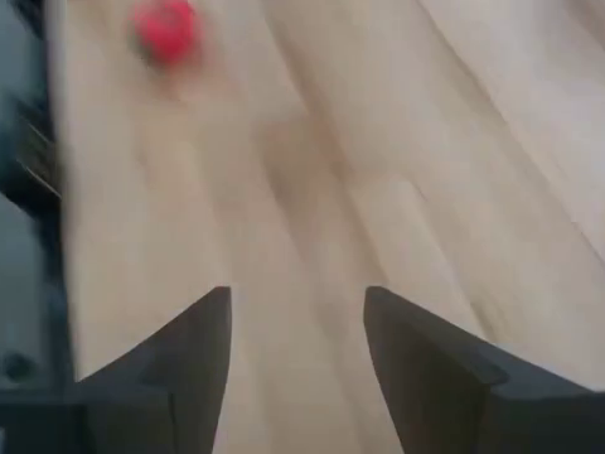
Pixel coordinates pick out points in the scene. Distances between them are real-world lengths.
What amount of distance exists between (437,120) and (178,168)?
0.201 meters

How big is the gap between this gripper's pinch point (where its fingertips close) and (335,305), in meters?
0.152

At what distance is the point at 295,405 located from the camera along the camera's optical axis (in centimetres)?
23.1

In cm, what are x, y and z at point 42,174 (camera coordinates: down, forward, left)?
(-3.5, 25.6, 17.3)

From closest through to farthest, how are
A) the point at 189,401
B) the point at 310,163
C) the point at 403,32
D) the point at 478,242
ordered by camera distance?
the point at 189,401
the point at 478,242
the point at 310,163
the point at 403,32

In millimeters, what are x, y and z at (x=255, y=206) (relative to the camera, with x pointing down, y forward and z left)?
(-15, 286, 34)

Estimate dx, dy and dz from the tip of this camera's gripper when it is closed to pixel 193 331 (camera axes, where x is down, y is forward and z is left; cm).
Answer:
(0.1, -3.4, 2.1)

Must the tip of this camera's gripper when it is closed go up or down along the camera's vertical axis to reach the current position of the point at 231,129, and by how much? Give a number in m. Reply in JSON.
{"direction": "up", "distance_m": 0.095}

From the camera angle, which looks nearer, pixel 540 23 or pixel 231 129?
pixel 231 129

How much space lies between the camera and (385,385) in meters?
0.096

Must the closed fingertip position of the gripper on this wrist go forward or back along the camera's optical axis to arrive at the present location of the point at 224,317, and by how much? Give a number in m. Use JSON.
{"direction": "back", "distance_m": 0.020}

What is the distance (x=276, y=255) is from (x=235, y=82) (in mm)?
160

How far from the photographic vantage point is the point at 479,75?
1.133 ft

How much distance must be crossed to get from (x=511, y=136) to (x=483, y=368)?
29.6 centimetres

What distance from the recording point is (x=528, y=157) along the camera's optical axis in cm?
31.0

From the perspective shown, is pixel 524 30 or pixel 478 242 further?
pixel 524 30

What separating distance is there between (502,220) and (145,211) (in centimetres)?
24.5

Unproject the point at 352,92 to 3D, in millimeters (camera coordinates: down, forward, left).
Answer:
(-108, 335, -39)

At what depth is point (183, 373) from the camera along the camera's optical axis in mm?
62

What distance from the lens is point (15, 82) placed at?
0.335m

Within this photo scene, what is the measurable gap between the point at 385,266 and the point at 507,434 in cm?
21.4

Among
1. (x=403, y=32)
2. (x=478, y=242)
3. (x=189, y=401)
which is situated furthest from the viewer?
(x=403, y=32)

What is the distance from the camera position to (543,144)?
315mm

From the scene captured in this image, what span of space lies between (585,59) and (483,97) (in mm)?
97

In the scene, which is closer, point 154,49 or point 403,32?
point 154,49

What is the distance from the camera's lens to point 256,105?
1.076 ft

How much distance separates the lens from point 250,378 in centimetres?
23.6
